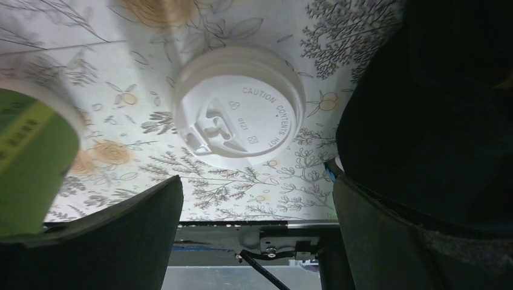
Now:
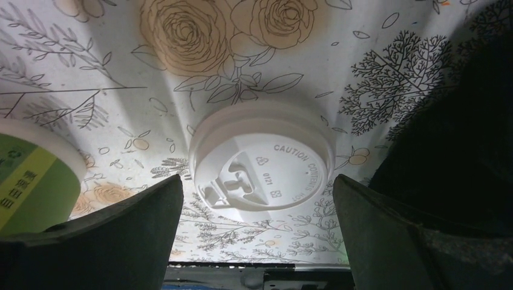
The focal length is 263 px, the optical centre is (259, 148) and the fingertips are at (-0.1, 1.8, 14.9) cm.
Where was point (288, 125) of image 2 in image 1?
[254, 69]
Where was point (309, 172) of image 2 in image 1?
[279, 115]
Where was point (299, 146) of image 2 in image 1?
[265, 87]
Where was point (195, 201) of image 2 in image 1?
[185, 156]
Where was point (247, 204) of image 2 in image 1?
[228, 151]
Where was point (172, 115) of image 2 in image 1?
[152, 67]
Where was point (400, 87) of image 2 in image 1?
[354, 27]
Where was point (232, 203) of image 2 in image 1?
[214, 150]
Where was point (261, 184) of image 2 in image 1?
[238, 130]
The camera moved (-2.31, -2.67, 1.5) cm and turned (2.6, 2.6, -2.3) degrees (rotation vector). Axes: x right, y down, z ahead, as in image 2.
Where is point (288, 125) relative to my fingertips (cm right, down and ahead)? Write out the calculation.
Same point in image 1: (254, 69)
Lens distortion: small
Corrected for the turn = (254, 69) rotated by (-2.6, -2.6, 2.3) degrees = (245, 81)
Disparity in y = 81 - 125 = -44 px
Pixels from centre = 81 - 148 = -67 px
Depth = (focal length * move down - pixels from centre * move ahead) / disparity = (263 * (-2.67) - (-67) * 1.5) / (-44) = (-702.21 - (-100.5)) / (-44) = -601.71 / (-44) = 13.7 cm
Right of the camera = (x - centre x) * depth / focal length = (288 - 259) * 13.7 / 263 = 1.5 cm
Down from the camera = (y - centre y) * depth / focal length = (125 - 148) * 13.7 / 263 = -1.2 cm
Offset = (right, down, depth) - fingertips = (1.5, -1.2, 13.7) - (-0.1, 1.8, 14.9) = (1.6, -3.0, -1.2) cm
Between the fingers? no
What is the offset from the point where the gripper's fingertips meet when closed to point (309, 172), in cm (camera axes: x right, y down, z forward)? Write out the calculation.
Same point in image 1: (279, 115)
Lens distortion: small
Corrected for the turn = (279, 115) rotated by (-2.6, -2.6, 2.3) degrees = (268, 128)
Disparity in y = 128 - 172 = -44 px
Pixels from centre = 128 - 148 = -20 px
Depth = (focal length * move down - pixels from centre * move ahead) / disparity = (263 * (-2.67) - (-20) * 1.5) / (-44) = (-702.21 - (-30)) / (-44) = -672.21 / (-44) = 15.3 cm
Right of the camera = (x - centre x) * depth / focal length = (309 - 259) * 15.3 / 263 = 2.9 cm
Down from the camera = (y - centre y) * depth / focal length = (172 - 148) * 15.3 / 263 = 1.4 cm
Offset = (right, down, depth) - fingertips = (2.9, 1.4, 15.3) - (-0.1, 1.8, 14.9) = (3.0, -0.4, 0.4) cm
Between the fingers? maybe
